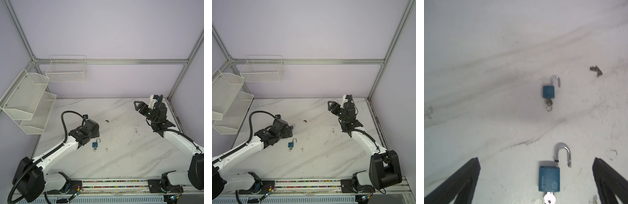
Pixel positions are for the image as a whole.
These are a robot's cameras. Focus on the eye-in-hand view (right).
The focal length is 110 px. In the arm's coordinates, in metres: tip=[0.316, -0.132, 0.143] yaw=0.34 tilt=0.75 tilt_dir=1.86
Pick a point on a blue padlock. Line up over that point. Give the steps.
Blue padlock: pixel (549, 178)
Where the gripper would land: (532, 149)
Offset right in the picture ≈ 0.029 m
Offset up in the picture ≈ -0.043 m
Picture right, in the arm's axes = (cos(yaw), sin(yaw)) = (cos(0.34), sin(0.34)) = (0.943, 0.333)
Picture up, in the arm's axes = (-sin(yaw), cos(yaw)) = (-0.333, 0.943)
Move = offset right × picture right + offset up × picture up = 0.029 × (0.943, 0.333) + (-0.043) × (-0.333, 0.943) = (0.042, -0.031) m
Goal = tip + move = (0.316, -0.132) + (0.042, -0.031) = (0.358, -0.163) m
Distance to move = √(0.042² + (-0.031)²) = 0.052 m
Lined up already (within 0.02 m)? 0.052 ≥ 0.02, so no
